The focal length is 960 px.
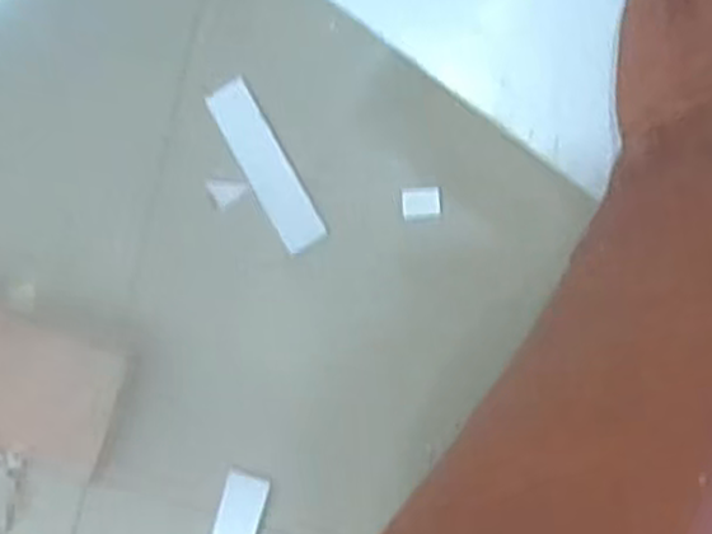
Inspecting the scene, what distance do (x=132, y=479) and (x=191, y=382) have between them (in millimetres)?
72

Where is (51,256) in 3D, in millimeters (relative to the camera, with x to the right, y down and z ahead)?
(-190, -7, 595)

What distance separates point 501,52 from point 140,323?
37.3 cm

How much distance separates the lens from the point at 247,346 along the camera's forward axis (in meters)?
0.583

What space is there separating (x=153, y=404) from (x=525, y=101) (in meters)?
0.385

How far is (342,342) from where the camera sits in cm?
57.7

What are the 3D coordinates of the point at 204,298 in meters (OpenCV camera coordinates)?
(-0.093, 0.019, 0.585)

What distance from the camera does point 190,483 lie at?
593 millimetres

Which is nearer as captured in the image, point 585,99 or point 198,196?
point 585,99

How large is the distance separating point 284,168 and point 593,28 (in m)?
0.310

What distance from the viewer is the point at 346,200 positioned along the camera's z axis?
57.5cm

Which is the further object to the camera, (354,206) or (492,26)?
(354,206)

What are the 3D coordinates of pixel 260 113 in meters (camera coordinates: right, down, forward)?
(-0.057, -0.091, 0.573)

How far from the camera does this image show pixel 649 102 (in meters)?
0.248

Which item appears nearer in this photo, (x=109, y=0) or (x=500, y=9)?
(x=500, y=9)

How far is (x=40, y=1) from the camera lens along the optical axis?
1.902 feet

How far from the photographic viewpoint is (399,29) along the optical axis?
0.914 feet

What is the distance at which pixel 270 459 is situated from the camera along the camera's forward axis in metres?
0.586

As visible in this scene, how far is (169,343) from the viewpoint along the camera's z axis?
1.940 feet

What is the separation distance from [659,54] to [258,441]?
1.314ft

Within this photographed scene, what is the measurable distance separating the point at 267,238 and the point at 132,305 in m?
0.096
